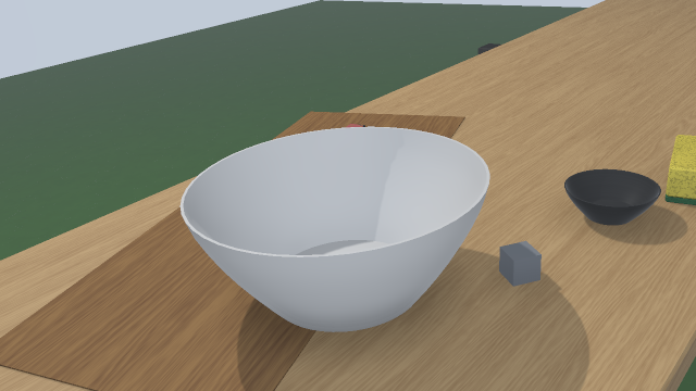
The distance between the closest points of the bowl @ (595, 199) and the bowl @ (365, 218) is 0.125 m.
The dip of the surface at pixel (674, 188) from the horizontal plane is 90°.
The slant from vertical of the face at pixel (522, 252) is 89°.
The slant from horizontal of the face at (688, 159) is 0°.
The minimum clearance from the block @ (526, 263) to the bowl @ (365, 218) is 0.042 m.
